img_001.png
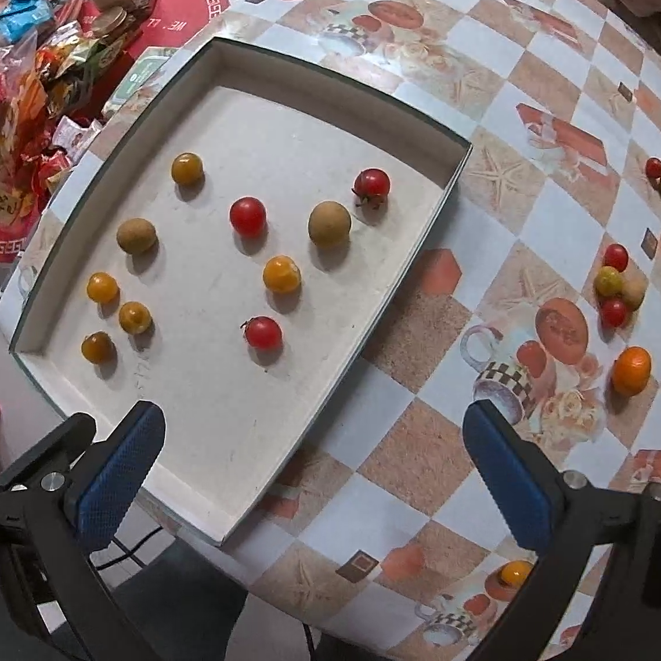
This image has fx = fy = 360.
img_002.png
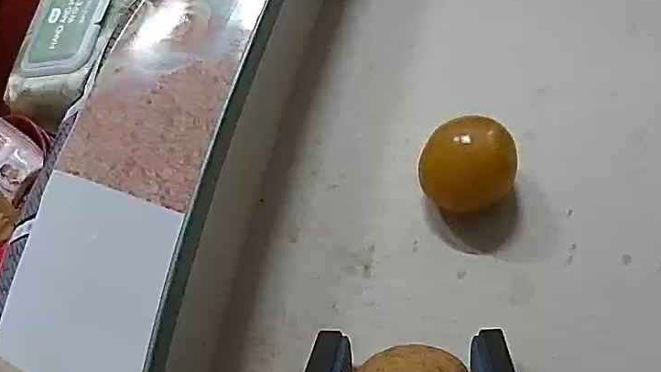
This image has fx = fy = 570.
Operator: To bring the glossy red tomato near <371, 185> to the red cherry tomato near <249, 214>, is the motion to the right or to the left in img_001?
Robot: left
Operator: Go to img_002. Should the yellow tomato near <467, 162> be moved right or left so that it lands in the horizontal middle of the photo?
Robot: left
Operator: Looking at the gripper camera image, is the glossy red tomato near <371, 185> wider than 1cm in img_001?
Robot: Yes.
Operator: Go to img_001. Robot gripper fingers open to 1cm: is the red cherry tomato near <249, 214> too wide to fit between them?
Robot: Yes.
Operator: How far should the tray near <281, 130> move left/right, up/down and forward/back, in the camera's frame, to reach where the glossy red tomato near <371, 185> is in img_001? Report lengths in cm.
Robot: 5.8 to the right, 5.3 down, 2.9 back
